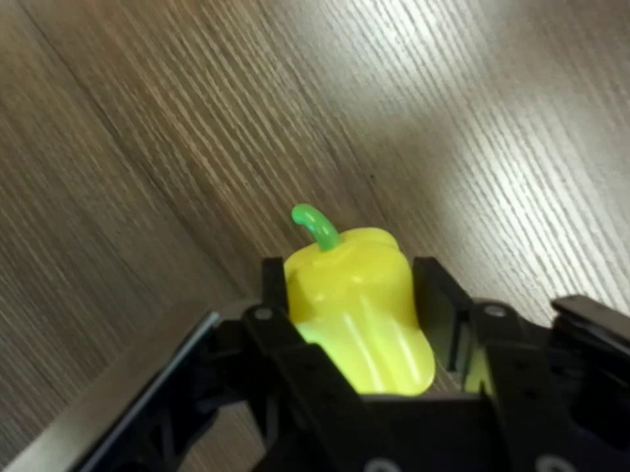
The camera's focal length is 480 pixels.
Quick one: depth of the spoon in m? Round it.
can't see any spoon

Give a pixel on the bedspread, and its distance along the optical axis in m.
not in the image

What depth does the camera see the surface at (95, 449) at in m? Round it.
about 0.08 m

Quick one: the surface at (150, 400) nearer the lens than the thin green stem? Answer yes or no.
yes

